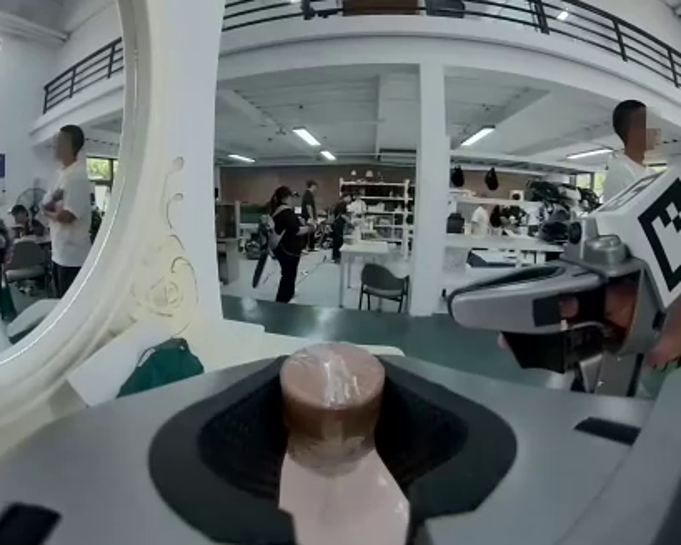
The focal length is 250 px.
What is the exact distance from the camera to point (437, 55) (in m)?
1.615

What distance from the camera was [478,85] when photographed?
89.43 inches

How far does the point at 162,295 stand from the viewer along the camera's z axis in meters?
0.341

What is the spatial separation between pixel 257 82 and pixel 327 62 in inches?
31.89

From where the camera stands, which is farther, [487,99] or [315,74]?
[487,99]

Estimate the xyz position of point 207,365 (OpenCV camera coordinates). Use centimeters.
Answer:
(-20.4, 15.1, 35.9)

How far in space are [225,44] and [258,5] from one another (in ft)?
2.235

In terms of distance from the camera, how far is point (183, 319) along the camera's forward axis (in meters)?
0.397

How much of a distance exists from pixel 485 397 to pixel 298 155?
16.379 feet

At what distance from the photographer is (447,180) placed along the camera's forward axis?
1.948 meters

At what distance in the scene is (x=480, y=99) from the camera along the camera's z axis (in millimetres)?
2633

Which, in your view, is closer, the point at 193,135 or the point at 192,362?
the point at 192,362

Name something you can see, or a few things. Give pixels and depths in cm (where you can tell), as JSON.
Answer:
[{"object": "small container", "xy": [343, 519]}, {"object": "brown cap", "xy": [332, 394], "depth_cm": 8.9}]

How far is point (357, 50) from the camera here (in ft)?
5.481

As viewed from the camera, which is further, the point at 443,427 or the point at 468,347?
the point at 468,347

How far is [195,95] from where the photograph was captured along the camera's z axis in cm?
35.8

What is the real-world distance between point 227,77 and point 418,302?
2.844 m

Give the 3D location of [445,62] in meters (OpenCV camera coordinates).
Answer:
(0.936, -1.746, 1.628)
